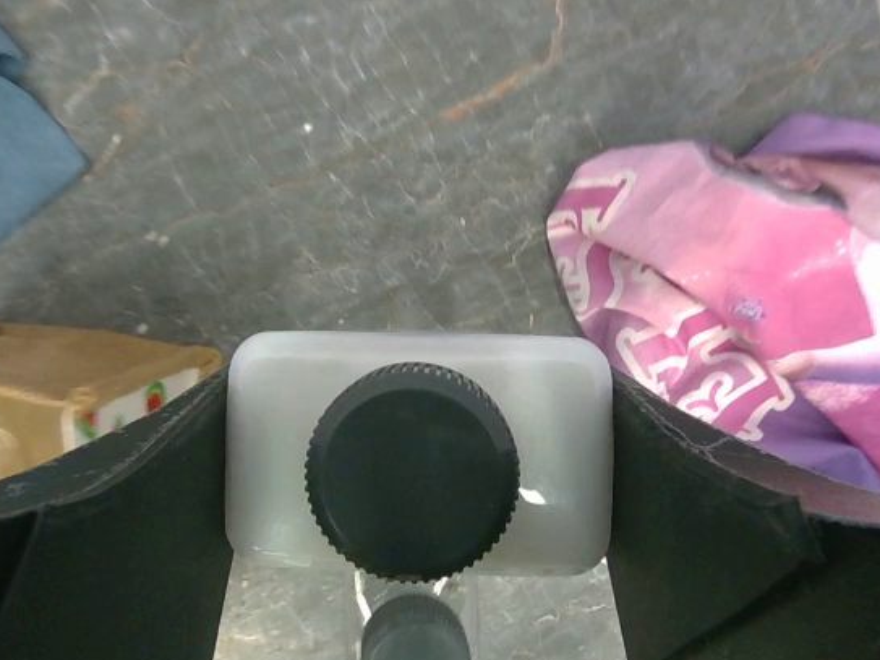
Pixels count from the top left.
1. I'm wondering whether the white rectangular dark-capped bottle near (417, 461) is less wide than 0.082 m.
yes
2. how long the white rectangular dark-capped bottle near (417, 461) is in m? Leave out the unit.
0.073
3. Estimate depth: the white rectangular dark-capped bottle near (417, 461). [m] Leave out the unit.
0.103
